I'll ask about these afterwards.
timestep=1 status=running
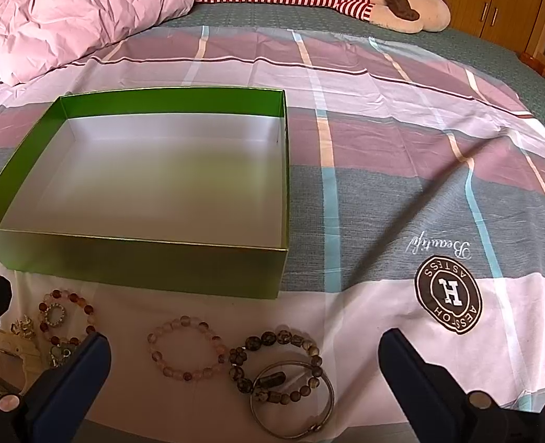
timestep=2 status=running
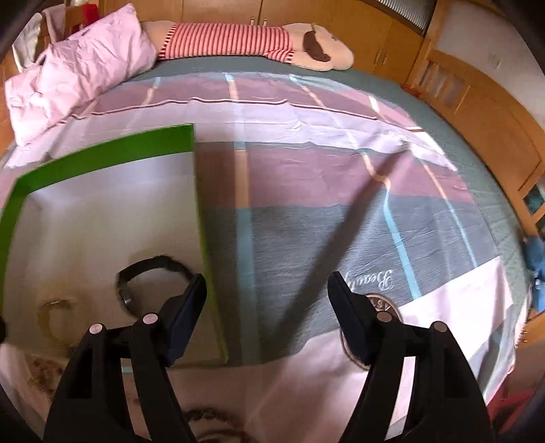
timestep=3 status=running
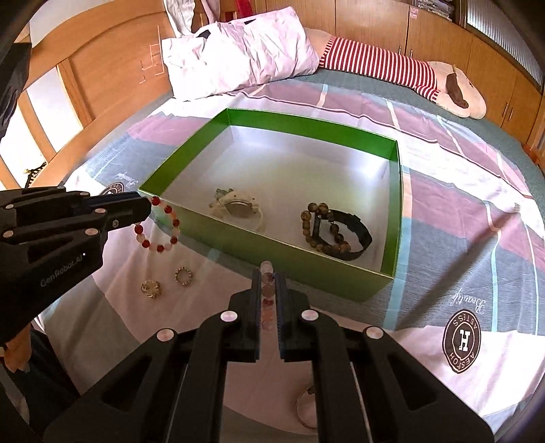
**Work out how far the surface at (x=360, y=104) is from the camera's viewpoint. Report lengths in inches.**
Approximately 18.2 inches

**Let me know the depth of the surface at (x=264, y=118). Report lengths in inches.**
Approximately 11.8 inches

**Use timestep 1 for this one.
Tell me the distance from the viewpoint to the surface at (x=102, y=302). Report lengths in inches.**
Approximately 9.3 inches

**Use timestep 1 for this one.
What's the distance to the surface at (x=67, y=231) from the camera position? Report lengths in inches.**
Approximately 10.8 inches

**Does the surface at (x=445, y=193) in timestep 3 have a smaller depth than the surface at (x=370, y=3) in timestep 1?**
Yes

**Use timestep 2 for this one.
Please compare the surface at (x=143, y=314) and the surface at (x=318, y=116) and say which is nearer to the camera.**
The surface at (x=143, y=314)

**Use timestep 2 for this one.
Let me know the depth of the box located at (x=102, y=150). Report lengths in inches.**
Approximately 6.3 inches

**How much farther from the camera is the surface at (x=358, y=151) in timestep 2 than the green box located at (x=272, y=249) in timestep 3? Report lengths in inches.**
6.1 inches

